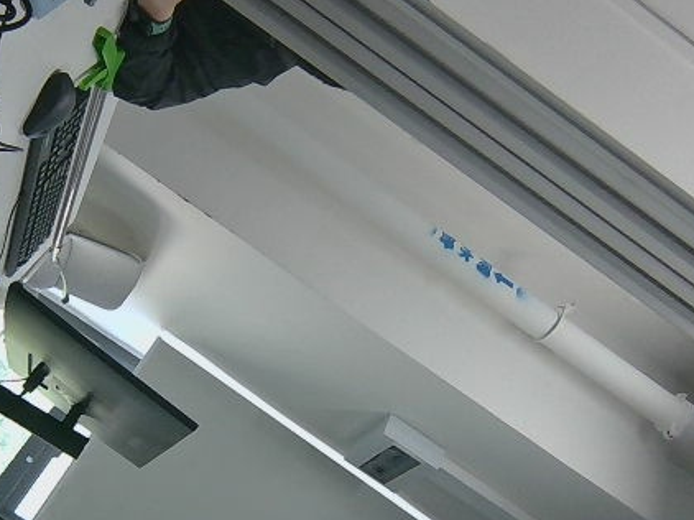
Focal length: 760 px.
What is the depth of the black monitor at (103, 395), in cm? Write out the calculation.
True size ≈ 31.0 cm
Opposite edges: (6, 318), (168, 447)
Size in the image = √((168 − 6)² + (447 − 318)²) = 207 px
Distance from the camera = focal length × true size / size in the image = 760 × 31.0 / 207 = 113.8 cm
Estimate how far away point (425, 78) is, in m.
0.436
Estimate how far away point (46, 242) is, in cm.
165.1
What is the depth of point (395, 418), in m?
2.684
